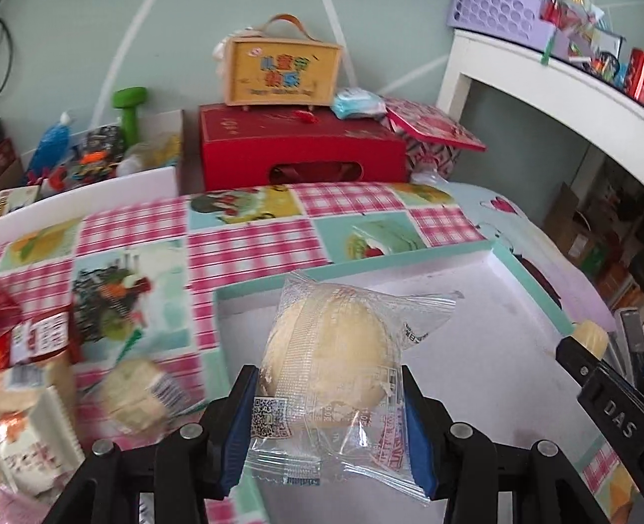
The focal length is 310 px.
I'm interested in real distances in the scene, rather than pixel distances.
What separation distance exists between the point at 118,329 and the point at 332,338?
195mm

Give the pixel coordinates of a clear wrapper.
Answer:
(331, 351)

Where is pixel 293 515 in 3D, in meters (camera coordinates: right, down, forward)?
(-0.016, 0.140, 0.128)

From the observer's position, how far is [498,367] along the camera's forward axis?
0.706 ft

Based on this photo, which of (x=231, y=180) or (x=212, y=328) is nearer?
(x=212, y=328)

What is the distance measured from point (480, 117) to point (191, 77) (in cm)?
80.8

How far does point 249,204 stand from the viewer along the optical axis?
1.060 feet

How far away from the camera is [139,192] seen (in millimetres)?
319

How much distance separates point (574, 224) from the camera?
111.7 cm

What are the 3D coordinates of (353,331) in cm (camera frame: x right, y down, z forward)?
(1.1, 2.4, 10.4)

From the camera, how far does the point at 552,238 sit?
1271mm

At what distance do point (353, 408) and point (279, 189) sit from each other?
304 mm

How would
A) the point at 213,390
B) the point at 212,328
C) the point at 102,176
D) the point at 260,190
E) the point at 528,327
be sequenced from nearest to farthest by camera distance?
1. the point at 213,390
2. the point at 212,328
3. the point at 528,327
4. the point at 260,190
5. the point at 102,176

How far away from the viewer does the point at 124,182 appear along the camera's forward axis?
1.000 feet

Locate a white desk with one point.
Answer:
(573, 106)

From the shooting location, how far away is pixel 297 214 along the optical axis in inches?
12.68

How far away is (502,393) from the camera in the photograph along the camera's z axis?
196 millimetres

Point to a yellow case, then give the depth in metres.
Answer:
(282, 71), 0.478 metres

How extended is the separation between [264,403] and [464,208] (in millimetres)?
402

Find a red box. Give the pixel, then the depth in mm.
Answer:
[299, 151], 434 mm

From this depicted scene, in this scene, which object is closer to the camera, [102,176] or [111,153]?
[102,176]
